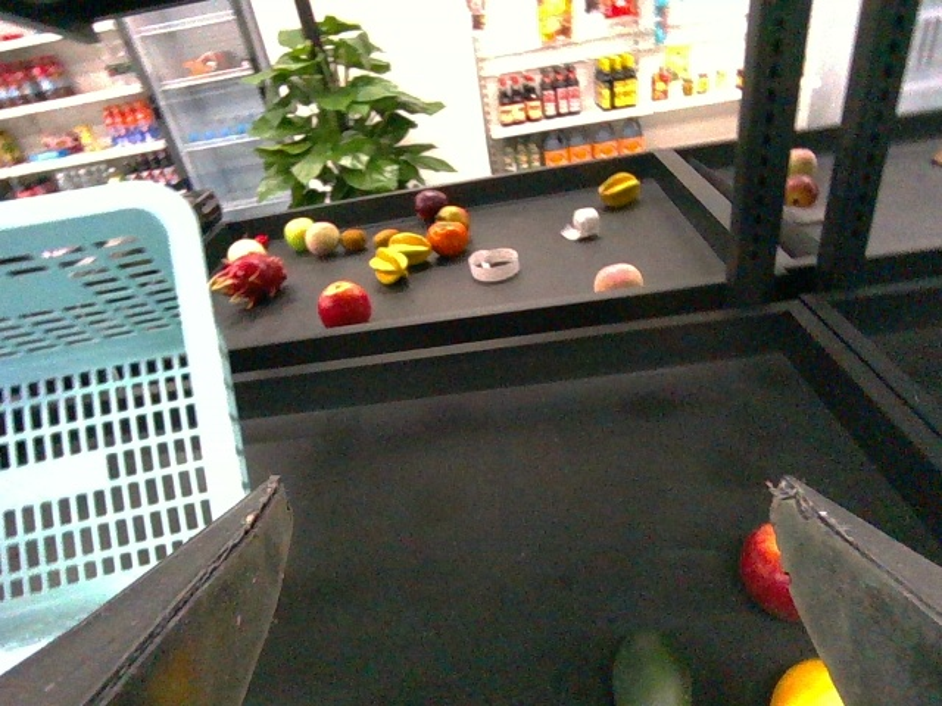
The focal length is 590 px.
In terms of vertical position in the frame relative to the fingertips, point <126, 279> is further up.
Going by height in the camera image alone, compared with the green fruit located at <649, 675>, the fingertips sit higher.
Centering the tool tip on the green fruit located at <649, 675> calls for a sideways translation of 12.2 centimetres right.
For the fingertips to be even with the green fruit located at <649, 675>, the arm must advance 17.7 centimetres.
